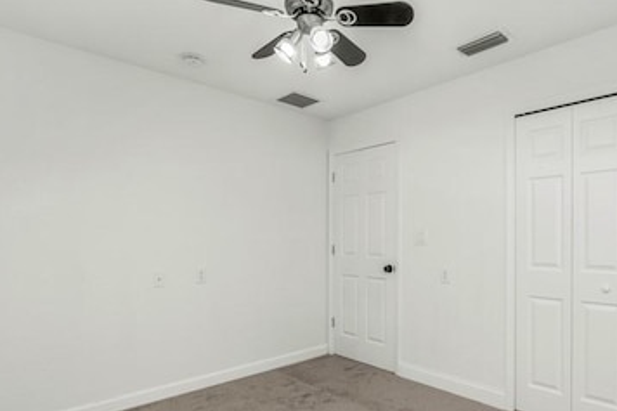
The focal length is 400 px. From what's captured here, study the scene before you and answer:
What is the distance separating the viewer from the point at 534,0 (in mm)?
2129

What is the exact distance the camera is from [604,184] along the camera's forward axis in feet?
7.54

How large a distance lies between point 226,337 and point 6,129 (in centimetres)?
218

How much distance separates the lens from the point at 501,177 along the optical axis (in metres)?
2.85

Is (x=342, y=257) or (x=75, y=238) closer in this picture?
(x=75, y=238)

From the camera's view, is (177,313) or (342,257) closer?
(177,313)

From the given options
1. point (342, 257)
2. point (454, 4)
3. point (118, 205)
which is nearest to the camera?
point (454, 4)

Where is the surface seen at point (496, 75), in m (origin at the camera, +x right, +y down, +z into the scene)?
(1.48, -1.00, 2.94)

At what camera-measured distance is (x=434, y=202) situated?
336 cm

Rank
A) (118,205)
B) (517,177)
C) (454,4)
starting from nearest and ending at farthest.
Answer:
(454,4) < (517,177) < (118,205)

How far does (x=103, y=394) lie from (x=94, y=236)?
1.15 metres

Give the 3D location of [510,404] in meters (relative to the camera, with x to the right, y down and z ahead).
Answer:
(1.50, 1.48, 2.65)

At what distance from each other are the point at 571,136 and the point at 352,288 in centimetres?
251

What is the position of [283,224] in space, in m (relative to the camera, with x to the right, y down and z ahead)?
(-0.20, 0.21, 4.15)

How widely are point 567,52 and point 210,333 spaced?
3.55 meters

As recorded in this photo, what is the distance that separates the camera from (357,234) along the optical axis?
4121 millimetres

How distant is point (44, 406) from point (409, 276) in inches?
112

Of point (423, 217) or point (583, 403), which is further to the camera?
point (423, 217)

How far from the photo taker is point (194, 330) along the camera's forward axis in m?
3.55

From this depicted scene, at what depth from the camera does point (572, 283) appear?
2414mm

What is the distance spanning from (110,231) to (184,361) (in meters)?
1.21

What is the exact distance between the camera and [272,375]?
3.75 metres

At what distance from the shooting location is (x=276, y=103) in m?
4.11
